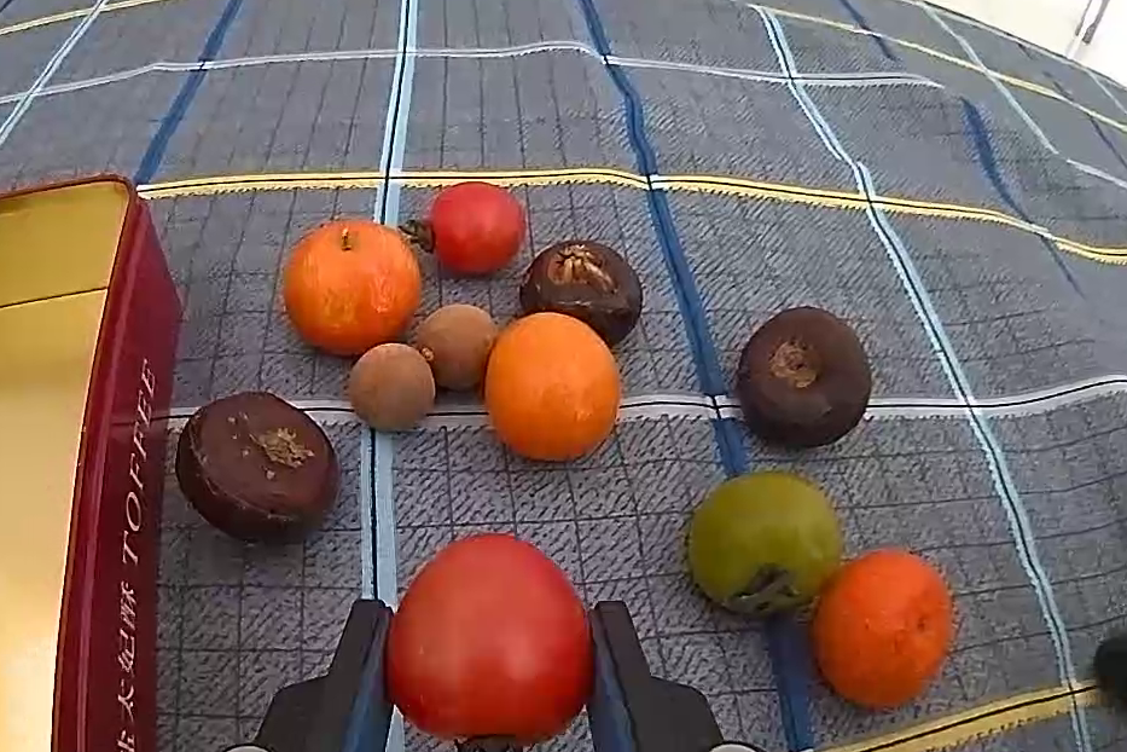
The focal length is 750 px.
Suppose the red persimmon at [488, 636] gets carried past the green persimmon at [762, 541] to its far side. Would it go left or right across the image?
right
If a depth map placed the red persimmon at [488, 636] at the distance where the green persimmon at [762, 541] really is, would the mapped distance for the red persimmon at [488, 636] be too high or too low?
too high
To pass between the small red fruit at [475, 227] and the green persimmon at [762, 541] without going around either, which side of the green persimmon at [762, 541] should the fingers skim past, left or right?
left
